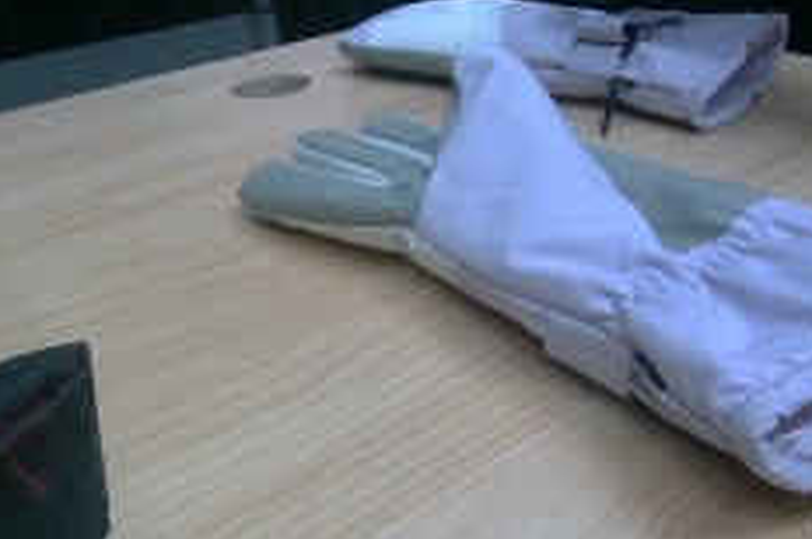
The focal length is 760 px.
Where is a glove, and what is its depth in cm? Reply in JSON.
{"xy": [680, 64], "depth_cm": 35.2}
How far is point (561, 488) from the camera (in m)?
0.179
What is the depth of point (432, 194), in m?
0.242
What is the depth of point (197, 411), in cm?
21.1
